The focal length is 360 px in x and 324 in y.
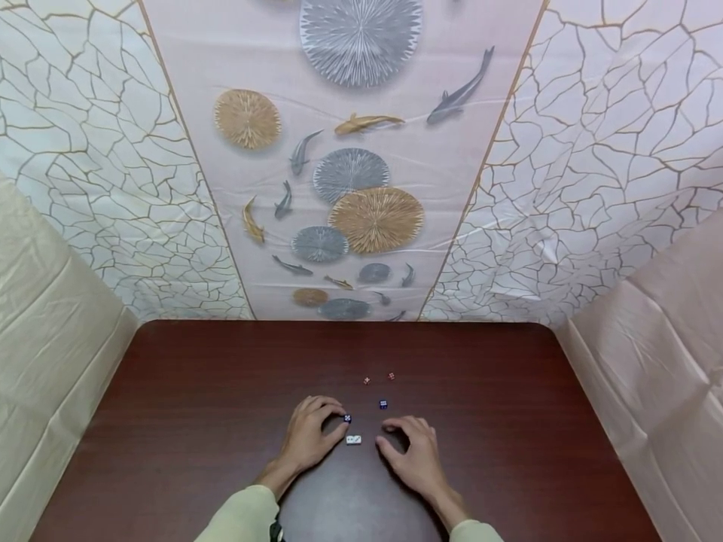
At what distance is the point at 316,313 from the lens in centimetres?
84.3

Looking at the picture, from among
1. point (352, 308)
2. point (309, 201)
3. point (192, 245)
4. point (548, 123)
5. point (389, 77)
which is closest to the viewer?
point (389, 77)

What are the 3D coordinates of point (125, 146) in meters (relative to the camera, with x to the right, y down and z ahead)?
(-0.317, -0.186, 0.483)

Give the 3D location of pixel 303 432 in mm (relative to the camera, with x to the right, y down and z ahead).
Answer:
(-102, 311, 631)

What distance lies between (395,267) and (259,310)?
0.358 meters

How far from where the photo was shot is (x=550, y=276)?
2.226 ft

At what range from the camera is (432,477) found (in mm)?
578

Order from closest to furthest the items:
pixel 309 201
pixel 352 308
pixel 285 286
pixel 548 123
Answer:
pixel 548 123, pixel 309 201, pixel 285 286, pixel 352 308

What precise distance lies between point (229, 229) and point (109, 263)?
273 millimetres

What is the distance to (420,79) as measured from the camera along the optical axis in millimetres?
413

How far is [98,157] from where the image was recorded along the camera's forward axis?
50.5 cm

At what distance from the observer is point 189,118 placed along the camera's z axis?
0.446m

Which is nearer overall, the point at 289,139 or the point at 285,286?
the point at 289,139

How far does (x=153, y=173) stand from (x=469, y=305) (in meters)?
0.642

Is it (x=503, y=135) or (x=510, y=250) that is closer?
(x=503, y=135)

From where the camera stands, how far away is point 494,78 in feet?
1.365

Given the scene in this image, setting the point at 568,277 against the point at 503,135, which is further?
the point at 568,277

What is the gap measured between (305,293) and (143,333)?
444mm

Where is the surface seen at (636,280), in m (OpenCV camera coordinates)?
(0.465, 0.017, 0.625)

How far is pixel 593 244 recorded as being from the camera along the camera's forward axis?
0.585 meters

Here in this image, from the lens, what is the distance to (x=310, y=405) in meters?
0.693

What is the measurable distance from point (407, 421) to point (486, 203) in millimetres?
438

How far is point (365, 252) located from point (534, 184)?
0.946 feet
